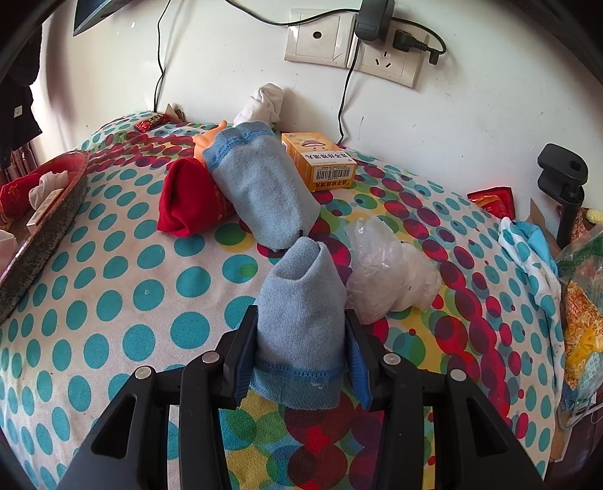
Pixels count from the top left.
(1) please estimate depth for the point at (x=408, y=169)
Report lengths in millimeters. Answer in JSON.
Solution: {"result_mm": 246}
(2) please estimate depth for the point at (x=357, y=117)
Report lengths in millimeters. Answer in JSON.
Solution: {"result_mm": 226}
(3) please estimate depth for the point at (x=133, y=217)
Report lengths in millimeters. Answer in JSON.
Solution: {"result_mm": 151}
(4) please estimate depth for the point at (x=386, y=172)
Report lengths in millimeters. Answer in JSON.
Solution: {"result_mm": 233}
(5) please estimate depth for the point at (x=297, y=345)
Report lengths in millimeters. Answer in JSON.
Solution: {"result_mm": 86}
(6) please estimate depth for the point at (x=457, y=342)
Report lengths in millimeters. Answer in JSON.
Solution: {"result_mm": 113}
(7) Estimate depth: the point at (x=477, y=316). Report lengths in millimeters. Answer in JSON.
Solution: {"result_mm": 127}
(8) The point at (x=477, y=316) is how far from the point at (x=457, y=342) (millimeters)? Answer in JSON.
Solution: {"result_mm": 33}
